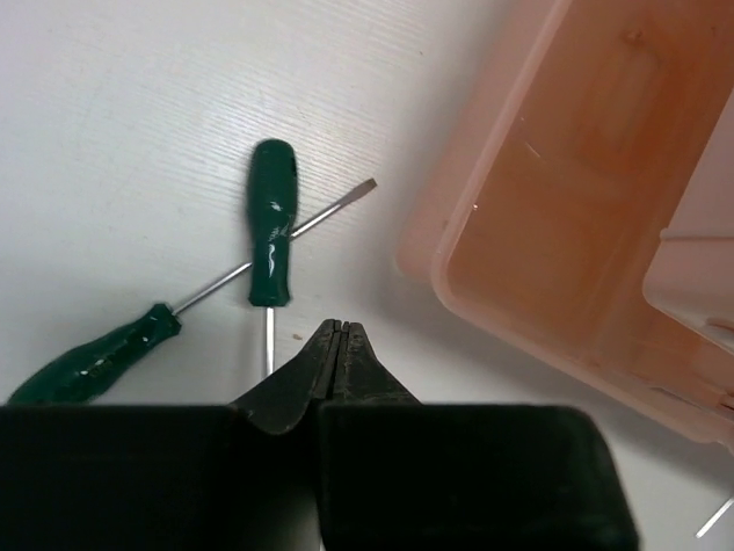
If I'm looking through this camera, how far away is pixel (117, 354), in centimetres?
It's roughly 25.4 cm from the lens.
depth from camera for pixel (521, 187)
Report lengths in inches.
Maybe 13.2 in.
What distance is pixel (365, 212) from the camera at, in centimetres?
About 30.3 cm from the camera.
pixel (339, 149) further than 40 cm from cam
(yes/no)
no
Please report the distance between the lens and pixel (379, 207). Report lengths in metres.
The camera is 0.305 m from pixel (379, 207).
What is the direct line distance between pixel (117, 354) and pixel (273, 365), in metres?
Looks like 0.091 m.
